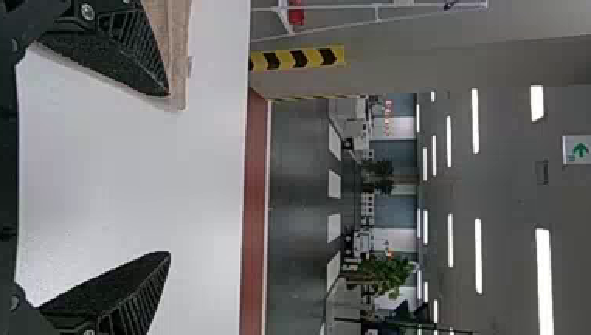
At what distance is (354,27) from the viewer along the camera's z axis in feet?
6.932

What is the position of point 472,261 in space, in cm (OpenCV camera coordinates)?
(333.8, 177.4, 625.9)

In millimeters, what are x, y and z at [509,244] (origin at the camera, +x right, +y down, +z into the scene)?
(2848, 1023, 4400)

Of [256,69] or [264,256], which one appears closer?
[256,69]

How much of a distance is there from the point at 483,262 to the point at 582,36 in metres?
4.624

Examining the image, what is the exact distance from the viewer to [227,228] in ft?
1.654

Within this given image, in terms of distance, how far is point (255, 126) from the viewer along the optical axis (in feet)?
9.367

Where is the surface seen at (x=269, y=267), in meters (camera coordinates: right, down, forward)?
(-0.253, 0.958, 3.212)

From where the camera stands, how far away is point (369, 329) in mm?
11547

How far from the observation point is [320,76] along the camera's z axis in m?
2.472

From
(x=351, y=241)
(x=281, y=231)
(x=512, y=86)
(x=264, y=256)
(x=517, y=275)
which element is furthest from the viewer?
(x=351, y=241)

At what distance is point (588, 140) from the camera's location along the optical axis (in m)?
2.524

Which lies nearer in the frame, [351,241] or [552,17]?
[552,17]

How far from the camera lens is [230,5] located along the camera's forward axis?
51.8 centimetres

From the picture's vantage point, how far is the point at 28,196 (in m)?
0.224

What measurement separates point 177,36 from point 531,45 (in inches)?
88.16

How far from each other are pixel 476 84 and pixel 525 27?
68.7 centimetres

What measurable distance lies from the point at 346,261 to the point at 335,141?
341.1 centimetres

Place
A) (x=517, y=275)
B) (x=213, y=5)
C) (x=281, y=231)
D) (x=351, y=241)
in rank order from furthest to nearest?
(x=351, y=241) → (x=517, y=275) → (x=281, y=231) → (x=213, y=5)

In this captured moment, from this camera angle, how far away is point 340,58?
2156mm

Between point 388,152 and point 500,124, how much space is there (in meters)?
5.470

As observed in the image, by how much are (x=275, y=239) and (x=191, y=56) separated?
310.6cm

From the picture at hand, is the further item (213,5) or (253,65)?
(253,65)
